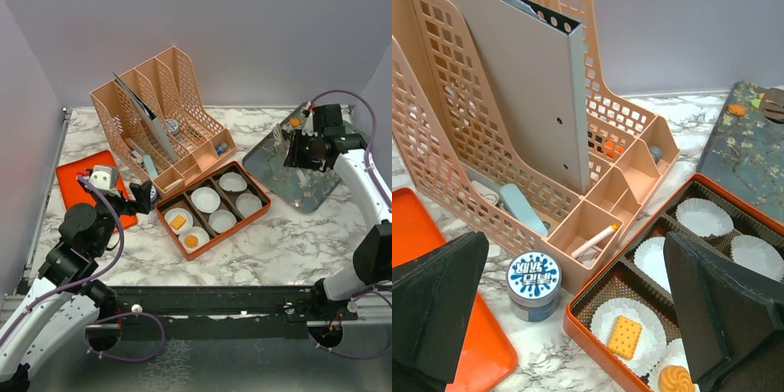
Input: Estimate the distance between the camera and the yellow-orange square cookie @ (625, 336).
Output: Roughly 38.9 centimeters
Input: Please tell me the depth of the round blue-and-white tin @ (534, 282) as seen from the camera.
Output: Roughly 36.3 centimeters
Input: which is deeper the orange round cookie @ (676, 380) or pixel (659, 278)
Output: Pixel (659, 278)
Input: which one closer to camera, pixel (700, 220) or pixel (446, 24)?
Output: Pixel (446, 24)
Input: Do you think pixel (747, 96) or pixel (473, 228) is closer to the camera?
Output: Pixel (473, 228)
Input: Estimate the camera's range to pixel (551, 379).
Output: Roughly 36.1 centimeters
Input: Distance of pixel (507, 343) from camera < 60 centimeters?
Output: Yes
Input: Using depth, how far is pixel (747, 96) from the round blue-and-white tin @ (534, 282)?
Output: Roughly 73.1 centimeters
